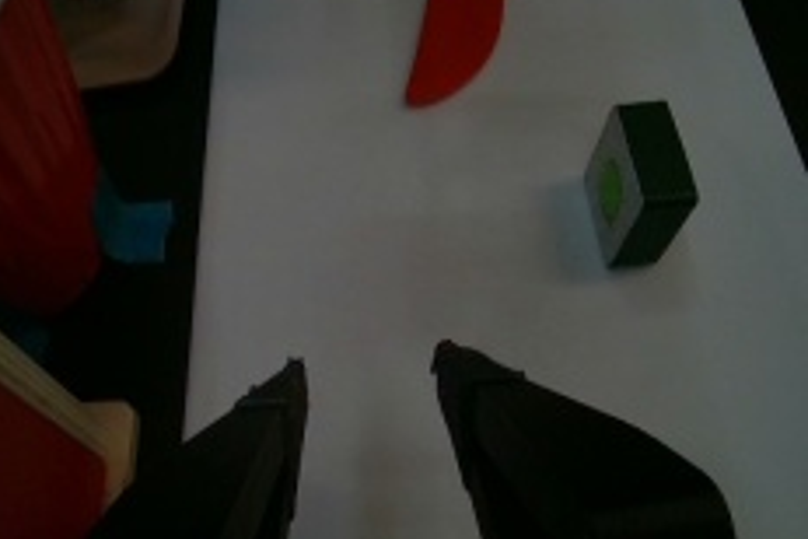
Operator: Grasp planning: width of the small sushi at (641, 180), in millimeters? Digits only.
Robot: 34
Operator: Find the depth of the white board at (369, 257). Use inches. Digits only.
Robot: 8
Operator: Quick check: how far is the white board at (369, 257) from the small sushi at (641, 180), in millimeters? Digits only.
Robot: 99
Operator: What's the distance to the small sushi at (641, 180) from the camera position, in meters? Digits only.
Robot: 0.18
